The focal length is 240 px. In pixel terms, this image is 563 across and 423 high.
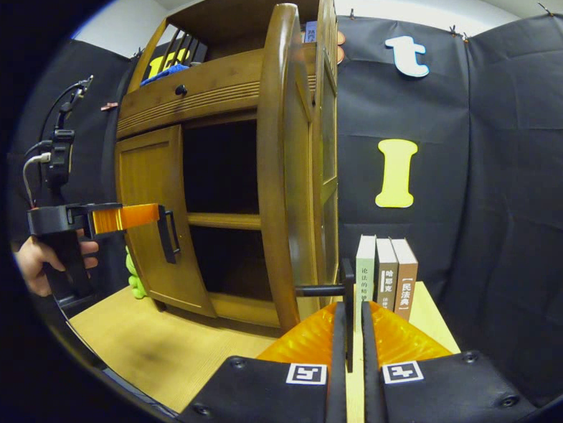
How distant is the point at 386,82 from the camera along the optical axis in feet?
2.443

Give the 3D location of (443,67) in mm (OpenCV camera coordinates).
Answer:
(688, -767, 663)

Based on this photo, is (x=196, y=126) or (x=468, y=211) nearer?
(x=196, y=126)

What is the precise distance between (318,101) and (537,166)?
779mm

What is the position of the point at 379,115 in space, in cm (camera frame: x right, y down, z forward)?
(37.5, -44.0, 78.7)

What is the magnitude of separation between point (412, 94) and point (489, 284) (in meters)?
1.003

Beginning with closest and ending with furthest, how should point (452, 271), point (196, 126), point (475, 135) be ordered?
point (196, 126) → point (475, 135) → point (452, 271)

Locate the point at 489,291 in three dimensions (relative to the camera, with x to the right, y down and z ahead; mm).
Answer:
(823, 418, 610)

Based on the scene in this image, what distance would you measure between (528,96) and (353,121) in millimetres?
734

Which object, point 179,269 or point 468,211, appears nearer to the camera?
point 179,269

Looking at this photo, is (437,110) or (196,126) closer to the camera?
(196,126)

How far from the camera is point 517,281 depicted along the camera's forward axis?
46.8 centimetres

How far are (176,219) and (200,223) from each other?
0.062 metres

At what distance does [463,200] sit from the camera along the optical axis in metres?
0.793

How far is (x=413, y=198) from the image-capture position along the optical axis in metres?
0.846

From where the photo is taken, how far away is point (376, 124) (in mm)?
799

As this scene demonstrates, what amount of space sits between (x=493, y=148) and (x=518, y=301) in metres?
0.726

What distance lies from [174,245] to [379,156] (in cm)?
79.9

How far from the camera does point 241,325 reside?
62.6 centimetres

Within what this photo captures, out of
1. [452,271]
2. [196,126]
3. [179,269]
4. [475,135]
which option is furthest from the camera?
[452,271]

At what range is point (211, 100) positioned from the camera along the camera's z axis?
0.389 meters

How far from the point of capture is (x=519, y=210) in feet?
1.590

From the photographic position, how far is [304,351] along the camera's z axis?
85mm
